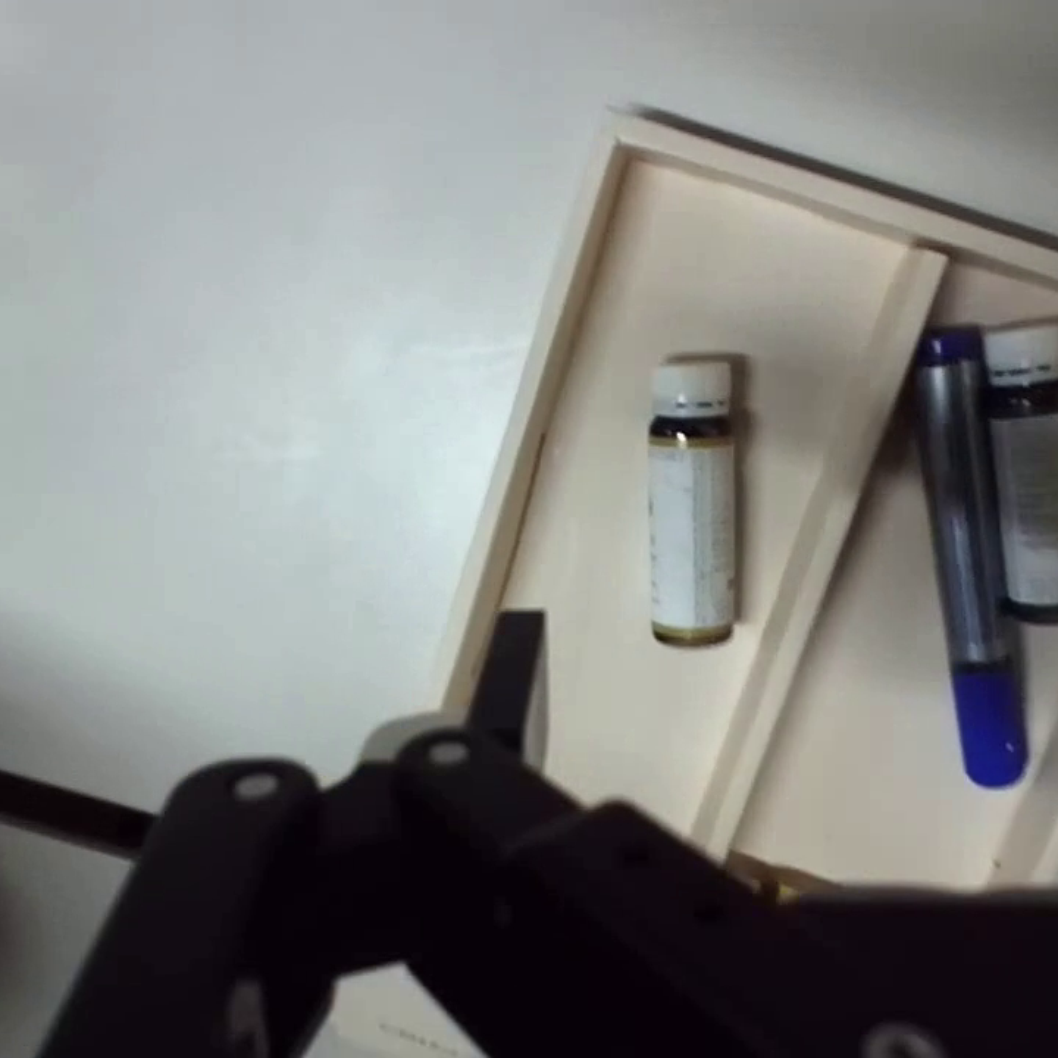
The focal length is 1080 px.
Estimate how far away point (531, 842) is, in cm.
9.4
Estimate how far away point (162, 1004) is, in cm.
8.0
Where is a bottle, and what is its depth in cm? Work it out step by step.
Position in the image: (1042, 478)
Opposite edges: (1030, 321), (1056, 623)
Apparent size = √((1056 − 1030)² + (623 − 321)²) = 303 px
Real size ≈ 8.0 cm
Distance = focal length × real size / apparent size = 1080 × 8.0 / 303 = 28.5 cm
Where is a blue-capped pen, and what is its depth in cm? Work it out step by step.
Position in the image: (960, 531)
Opposite edges: (942, 328), (998, 788)
Apparent size = √((998 − 942)² + (788 − 328)²) = 463 px
Real size ≈ 13.2 cm
Distance = focal length × real size / apparent size = 1080 × 13.2 / 463 = 30.8 cm
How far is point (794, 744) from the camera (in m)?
0.328
